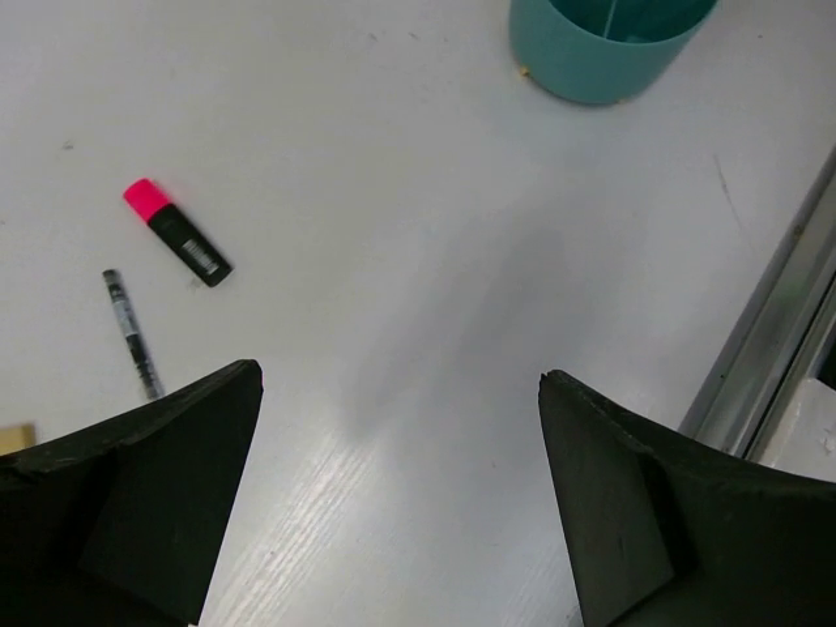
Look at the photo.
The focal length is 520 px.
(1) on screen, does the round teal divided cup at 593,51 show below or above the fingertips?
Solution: Above
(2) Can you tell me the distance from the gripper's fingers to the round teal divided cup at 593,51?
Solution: 33 centimetres
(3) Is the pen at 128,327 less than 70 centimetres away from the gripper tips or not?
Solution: Yep
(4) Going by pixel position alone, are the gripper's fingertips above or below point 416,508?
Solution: Above
